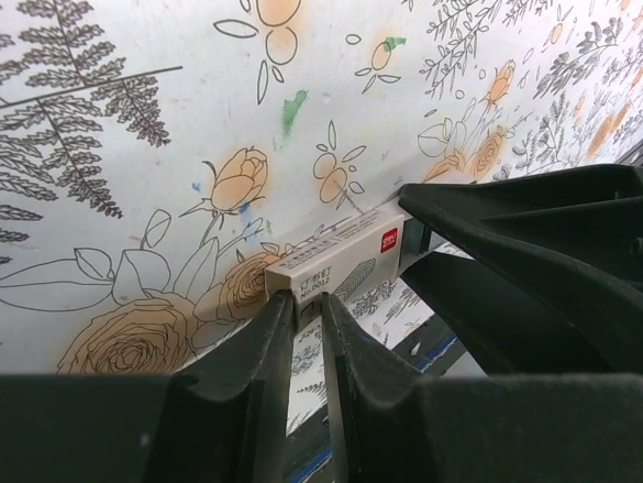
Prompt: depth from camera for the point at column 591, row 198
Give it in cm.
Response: 15.2cm

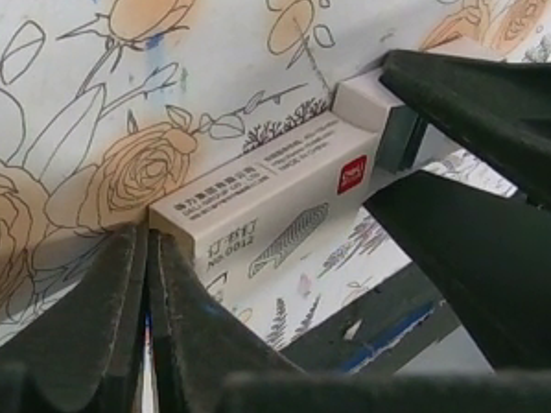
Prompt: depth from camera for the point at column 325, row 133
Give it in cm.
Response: 16.5cm

